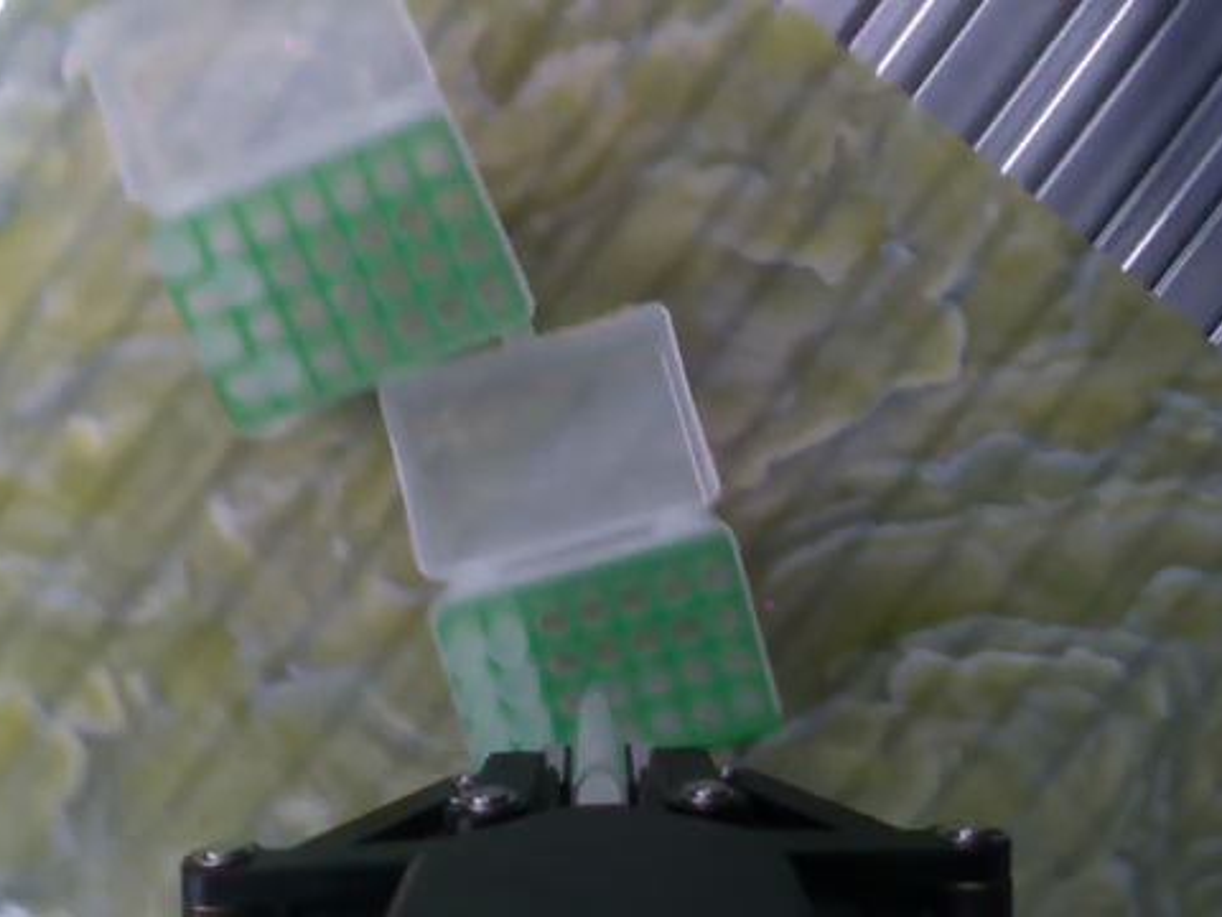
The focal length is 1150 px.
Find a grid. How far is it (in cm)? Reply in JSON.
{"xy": [342, 276], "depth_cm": 43.2}
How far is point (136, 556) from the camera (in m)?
0.576
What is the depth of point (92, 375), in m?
0.565
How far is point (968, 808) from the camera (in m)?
0.612
